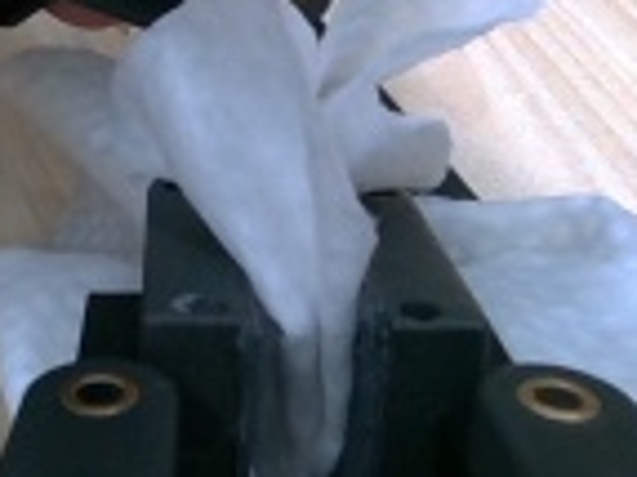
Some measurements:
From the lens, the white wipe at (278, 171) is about 0.083 meters away.
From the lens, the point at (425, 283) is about 0.079 meters away.
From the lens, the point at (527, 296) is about 0.104 meters away.
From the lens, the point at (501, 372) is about 0.072 meters away.
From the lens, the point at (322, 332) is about 0.079 meters away.
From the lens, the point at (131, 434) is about 0.062 meters away.
